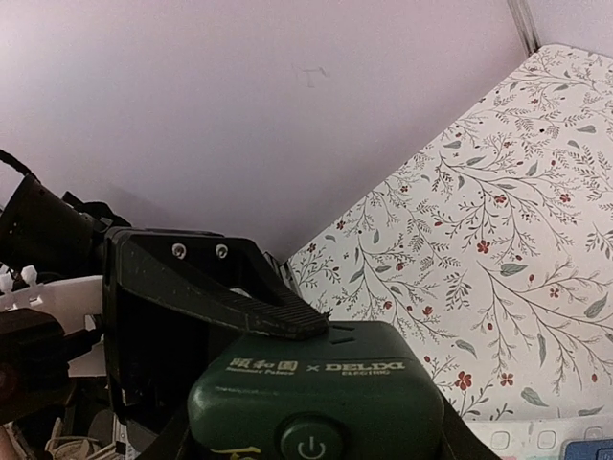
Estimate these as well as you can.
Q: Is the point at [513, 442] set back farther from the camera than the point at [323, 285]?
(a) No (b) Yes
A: a
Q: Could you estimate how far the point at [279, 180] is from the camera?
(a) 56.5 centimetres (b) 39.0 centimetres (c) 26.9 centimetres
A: a
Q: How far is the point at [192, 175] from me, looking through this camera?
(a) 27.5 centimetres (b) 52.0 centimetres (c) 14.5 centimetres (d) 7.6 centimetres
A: b
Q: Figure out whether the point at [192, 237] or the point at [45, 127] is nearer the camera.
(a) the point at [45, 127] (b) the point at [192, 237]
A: b
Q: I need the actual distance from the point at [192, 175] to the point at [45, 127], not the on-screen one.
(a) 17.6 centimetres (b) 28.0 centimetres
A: b
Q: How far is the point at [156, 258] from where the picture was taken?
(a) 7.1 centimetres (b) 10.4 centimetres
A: b
